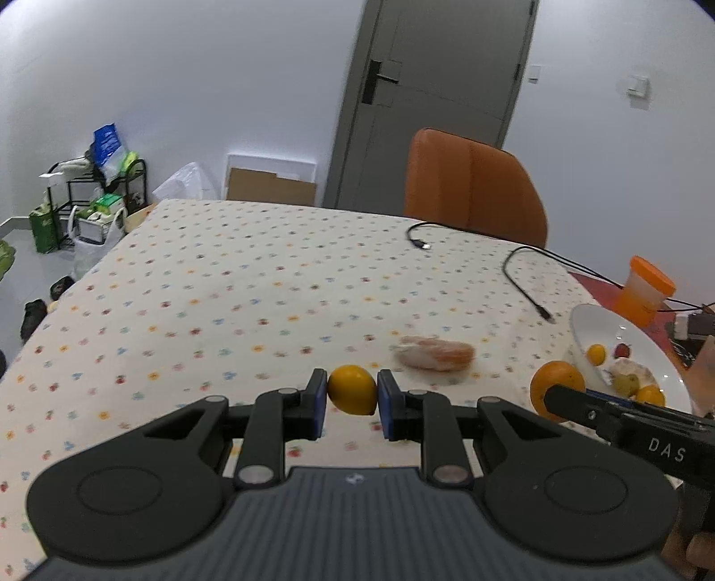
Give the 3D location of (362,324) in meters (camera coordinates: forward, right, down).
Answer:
(0.298, 0.007, 0.022)

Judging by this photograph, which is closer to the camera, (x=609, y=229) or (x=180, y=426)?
(x=180, y=426)

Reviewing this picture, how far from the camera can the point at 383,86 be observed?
4.559ft

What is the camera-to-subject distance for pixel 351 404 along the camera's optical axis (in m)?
0.136

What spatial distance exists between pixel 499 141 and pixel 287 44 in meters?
1.226

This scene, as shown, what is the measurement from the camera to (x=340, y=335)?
0.280 metres

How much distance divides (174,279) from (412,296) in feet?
0.808

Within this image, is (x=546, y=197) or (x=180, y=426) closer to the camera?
(x=180, y=426)

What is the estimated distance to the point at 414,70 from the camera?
134.8 centimetres

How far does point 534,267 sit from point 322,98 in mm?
1370

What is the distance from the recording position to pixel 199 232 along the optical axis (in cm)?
37.9

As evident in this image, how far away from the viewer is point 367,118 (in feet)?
4.846

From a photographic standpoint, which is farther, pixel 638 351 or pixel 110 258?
pixel 638 351

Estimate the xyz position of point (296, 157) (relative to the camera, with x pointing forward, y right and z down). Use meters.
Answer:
(1.573, -0.296, -0.723)

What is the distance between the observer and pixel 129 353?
209 mm

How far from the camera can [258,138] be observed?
4.874 feet

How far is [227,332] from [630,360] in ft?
1.439

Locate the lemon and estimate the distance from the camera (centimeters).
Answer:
(352, 390), 13.6 centimeters
